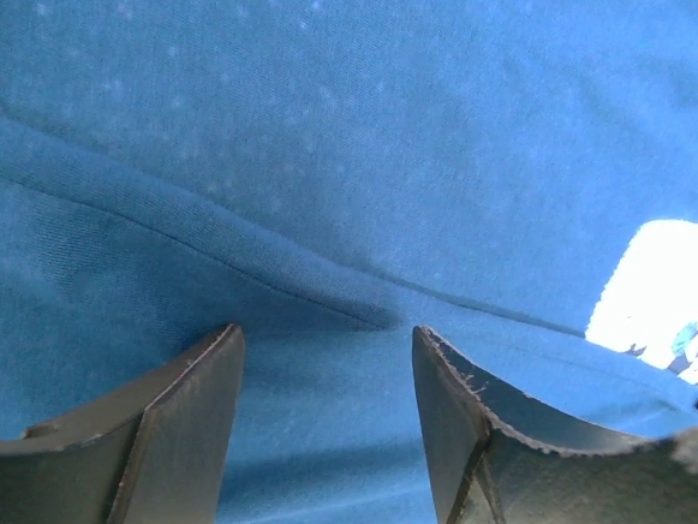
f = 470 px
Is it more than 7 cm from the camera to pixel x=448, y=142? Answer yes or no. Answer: yes
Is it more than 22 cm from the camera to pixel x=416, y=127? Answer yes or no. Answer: no
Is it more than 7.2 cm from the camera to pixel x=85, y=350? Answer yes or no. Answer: yes
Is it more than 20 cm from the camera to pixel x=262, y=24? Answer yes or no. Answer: no
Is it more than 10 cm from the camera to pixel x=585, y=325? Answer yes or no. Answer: yes
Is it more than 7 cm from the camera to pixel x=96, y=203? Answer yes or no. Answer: yes
